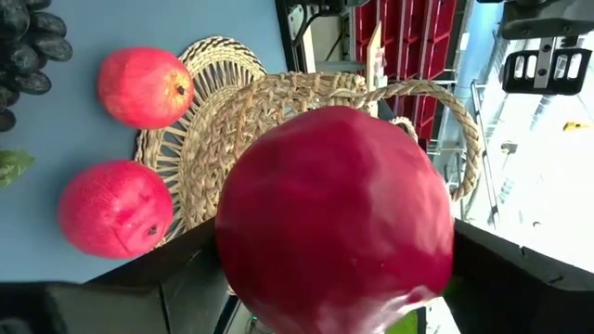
fingers-to-glossy red fruit at <145, 80> vertical offset, tool frame: up by 38 mm
the glossy red fruit at <145, 80> lateral offset relative to the gripper: left by 136 mm
end effector to the glossy red fruit at <145, 80> axial: 157 mm
